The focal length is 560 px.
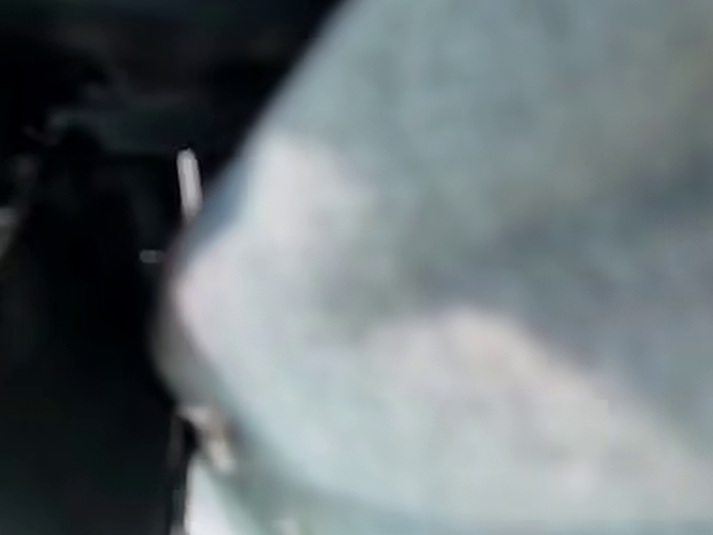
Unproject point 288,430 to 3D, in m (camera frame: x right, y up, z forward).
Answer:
(-0.008, -0.020, 0.068)

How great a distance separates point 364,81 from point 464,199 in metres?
0.018

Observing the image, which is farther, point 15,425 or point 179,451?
point 179,451

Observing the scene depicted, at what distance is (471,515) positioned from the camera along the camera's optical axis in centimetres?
7.4

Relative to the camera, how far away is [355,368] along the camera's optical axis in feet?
0.239

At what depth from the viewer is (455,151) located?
0.211 ft

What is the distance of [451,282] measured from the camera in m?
0.070

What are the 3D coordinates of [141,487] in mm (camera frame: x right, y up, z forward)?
(-31, -32, 79)

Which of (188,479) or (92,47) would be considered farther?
(188,479)

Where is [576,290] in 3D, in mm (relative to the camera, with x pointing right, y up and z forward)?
(26, -3, 71)

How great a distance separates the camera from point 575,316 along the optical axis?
2.83 inches

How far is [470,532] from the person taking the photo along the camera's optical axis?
0.077m

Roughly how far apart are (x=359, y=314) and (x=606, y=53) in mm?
40

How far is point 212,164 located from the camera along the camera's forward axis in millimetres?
70

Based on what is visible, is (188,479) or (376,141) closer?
(376,141)

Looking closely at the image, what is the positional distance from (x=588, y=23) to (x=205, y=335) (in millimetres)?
55

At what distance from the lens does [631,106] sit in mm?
65

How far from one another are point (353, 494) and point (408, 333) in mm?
23

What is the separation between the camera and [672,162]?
6.7cm

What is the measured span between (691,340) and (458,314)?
0.087 feet
